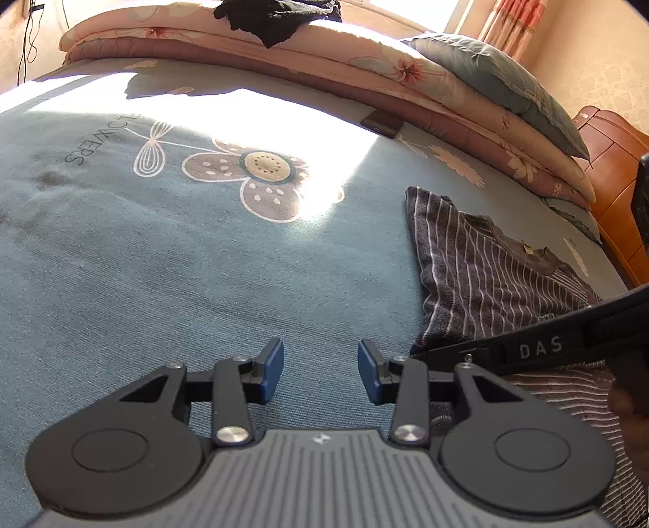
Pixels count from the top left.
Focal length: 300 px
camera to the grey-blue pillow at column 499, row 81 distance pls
I'd estimate 55.0 cm.
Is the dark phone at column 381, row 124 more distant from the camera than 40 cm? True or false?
true
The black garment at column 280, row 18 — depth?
46.3 cm from the camera.
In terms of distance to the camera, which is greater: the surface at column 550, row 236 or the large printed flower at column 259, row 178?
Farther: the surface at column 550, row 236
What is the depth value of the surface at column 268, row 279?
Somewhere near 21.6 cm.
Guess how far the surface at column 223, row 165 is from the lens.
Around 29.6 cm.
